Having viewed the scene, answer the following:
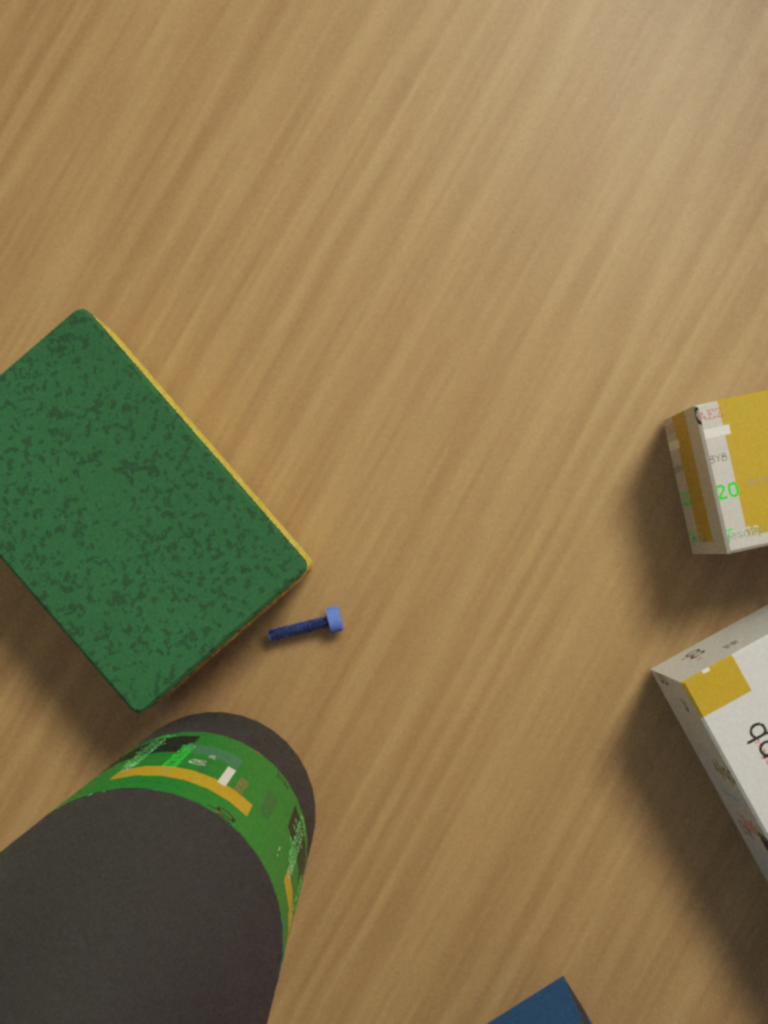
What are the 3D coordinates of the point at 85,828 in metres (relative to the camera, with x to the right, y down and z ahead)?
(-0.053, 0.056, 0.210)

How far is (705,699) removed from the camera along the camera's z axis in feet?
1.032

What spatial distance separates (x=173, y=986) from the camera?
0.606 feet

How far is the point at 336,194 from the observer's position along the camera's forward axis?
0.357 meters

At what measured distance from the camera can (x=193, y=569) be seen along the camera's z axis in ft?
1.052

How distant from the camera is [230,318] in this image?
0.356m

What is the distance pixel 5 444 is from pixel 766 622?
0.215 metres

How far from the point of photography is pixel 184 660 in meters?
0.320

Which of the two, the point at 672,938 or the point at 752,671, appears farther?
the point at 672,938

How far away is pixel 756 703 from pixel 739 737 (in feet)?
0.033

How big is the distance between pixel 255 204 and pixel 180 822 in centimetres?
20.4

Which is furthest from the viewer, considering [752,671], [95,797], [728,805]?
[728,805]

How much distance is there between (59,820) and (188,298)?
18.6cm

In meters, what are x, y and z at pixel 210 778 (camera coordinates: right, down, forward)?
(-0.038, 0.058, 0.260)

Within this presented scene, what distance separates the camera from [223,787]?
259 millimetres

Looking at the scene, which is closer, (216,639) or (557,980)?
(216,639)

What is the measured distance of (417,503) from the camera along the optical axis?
0.354 meters
